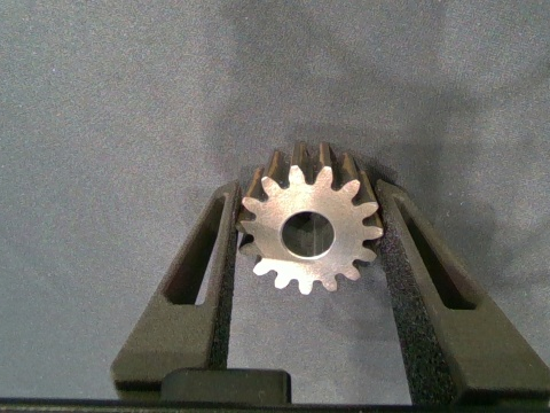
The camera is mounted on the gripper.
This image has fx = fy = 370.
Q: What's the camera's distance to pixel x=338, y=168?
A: 11.3 cm
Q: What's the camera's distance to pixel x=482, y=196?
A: 11.9 cm
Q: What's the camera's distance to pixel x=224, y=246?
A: 9.4 cm
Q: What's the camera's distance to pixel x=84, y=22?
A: 10.7 cm
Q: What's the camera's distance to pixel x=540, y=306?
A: 13.6 cm
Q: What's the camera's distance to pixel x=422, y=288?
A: 8.1 cm
